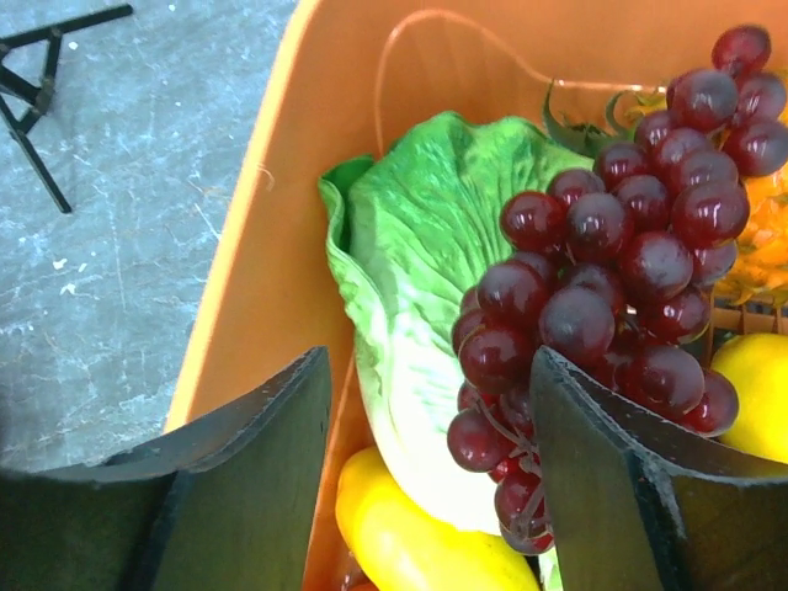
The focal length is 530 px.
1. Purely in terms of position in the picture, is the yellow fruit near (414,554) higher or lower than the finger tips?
lower
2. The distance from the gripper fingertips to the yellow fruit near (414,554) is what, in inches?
4.8 inches
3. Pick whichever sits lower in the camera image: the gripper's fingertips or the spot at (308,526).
the spot at (308,526)
